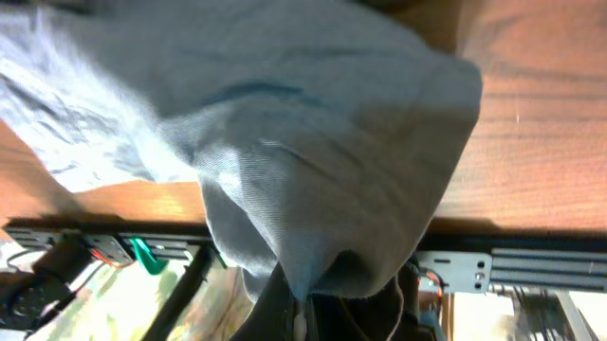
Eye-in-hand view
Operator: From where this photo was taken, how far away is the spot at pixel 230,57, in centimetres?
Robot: 24.8
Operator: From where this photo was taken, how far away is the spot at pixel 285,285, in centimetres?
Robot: 7.4
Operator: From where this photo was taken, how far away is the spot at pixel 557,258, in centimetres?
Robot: 28.7
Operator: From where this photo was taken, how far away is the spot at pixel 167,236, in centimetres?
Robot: 44.7
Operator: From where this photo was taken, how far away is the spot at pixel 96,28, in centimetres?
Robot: 27.1
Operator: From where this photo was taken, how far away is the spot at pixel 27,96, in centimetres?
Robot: 34.8
